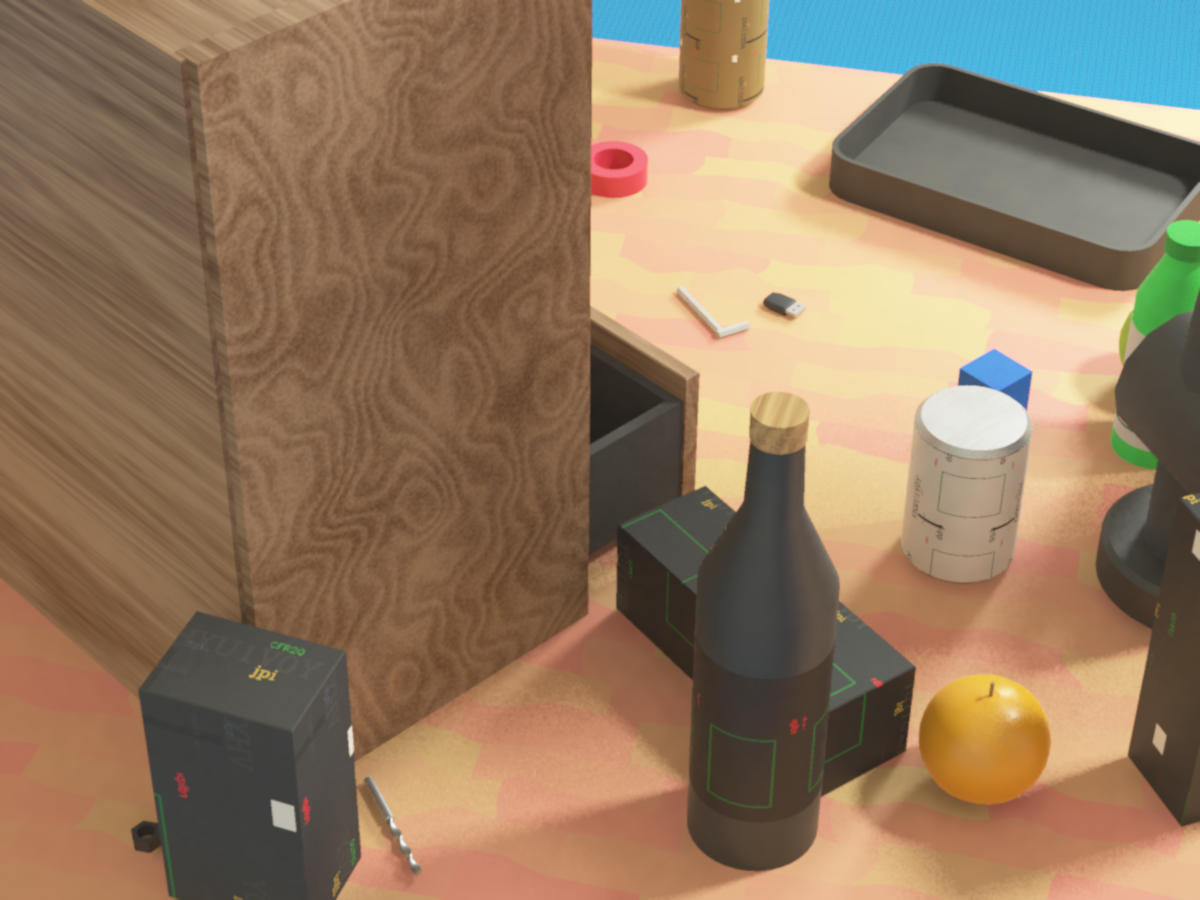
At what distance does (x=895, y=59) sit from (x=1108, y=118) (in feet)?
5.682

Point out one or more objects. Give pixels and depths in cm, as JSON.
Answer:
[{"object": "plug", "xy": [783, 304], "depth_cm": 183.4}]

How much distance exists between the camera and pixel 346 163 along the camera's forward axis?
1235mm

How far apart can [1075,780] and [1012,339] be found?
0.443 metres

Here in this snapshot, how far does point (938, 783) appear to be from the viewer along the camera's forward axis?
4.721ft

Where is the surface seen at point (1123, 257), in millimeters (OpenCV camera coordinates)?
(388, -143, 1846)

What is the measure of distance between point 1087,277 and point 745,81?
1.147 feet

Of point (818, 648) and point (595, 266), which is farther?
point (595, 266)

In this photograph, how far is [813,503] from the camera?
1667mm

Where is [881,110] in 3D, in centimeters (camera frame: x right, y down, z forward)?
(22.8, -27.5, 201.5)

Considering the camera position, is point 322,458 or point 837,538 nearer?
point 322,458

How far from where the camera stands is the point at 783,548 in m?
1.284

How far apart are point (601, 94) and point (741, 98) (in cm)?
11.9

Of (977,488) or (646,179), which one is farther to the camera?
(646,179)

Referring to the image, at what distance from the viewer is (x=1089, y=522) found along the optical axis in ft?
5.427

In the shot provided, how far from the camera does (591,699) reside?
4.983ft

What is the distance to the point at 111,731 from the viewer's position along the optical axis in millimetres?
1494

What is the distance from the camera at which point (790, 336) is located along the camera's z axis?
1.816m
